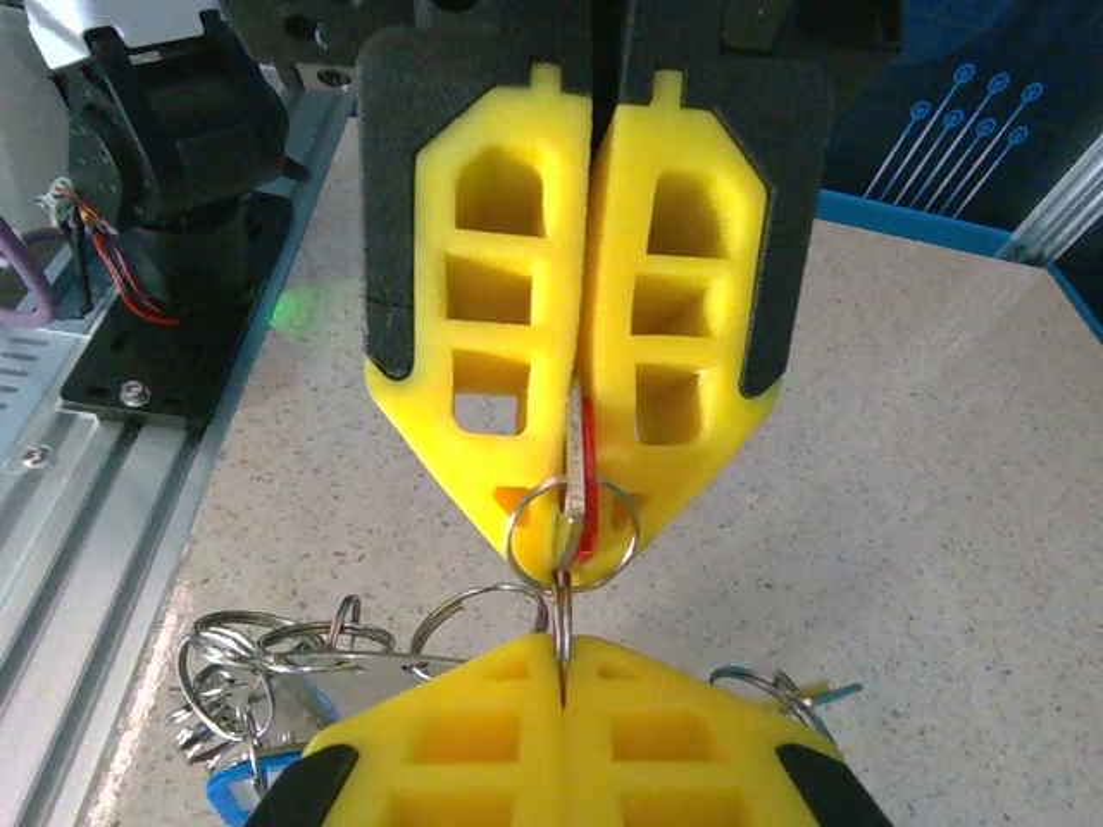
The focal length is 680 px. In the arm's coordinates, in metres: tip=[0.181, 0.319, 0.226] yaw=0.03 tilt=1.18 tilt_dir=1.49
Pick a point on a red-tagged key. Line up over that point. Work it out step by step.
Red-tagged key: pixel (585, 457)
Where the gripper would land: (564, 670)
Error right in the picture: about -0.004 m
Error up in the picture: about 0.017 m
Picture right, in the arm's axes = (cos(yaw), sin(yaw)) = (cos(0.03), sin(0.03)) = (1.000, 0.030)
Picture up, in the arm's axes = (-sin(yaw), cos(yaw)) = (-0.030, 1.000)
Move = error right * picture right + error up * picture up = -0.004 * (1.000, 0.030) + 0.017 * (-0.030, 1.000) = (-0.005, 0.017) m
New position = tip + move = (0.181, 0.319) + (-0.005, 0.017) = (0.176, 0.336) m
Length of the move = sqrt((-0.005)^2 + 0.017^2) = 0.018 m
Already lined up (within 0.02 m)? 0.018 < 0.02, so yes
